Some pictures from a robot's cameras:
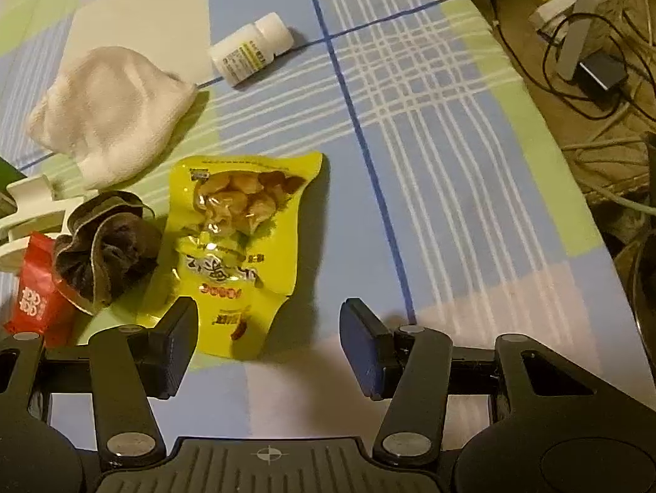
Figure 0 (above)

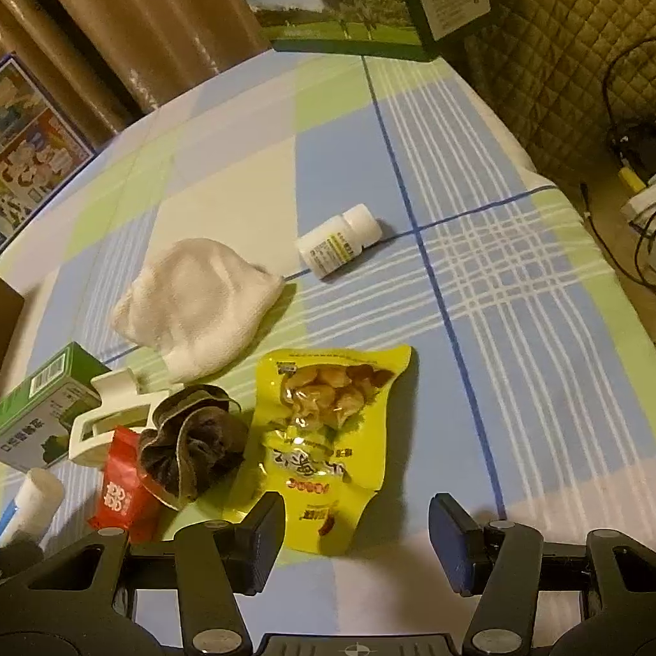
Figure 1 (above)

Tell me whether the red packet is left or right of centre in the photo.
Left
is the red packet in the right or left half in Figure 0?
Left
